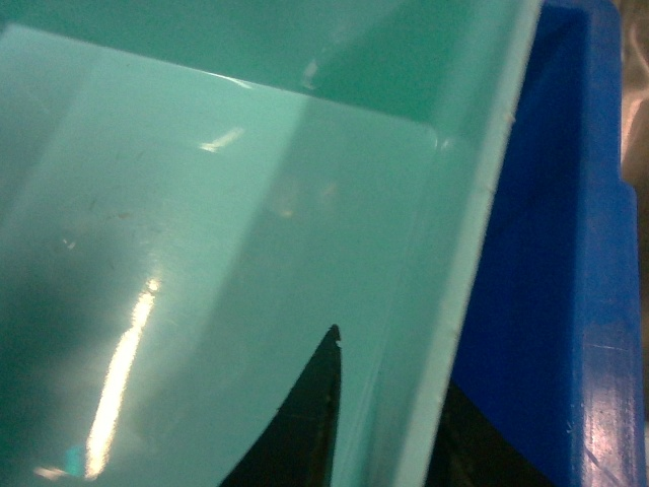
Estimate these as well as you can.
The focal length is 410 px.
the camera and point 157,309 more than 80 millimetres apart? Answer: yep
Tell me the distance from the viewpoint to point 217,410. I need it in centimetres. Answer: 15.6 centimetres
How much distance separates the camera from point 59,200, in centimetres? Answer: 18.2 centimetres
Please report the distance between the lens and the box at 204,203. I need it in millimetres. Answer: 177 millimetres
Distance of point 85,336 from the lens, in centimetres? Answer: 16.5 centimetres
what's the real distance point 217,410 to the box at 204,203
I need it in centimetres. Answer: 8.6 centimetres
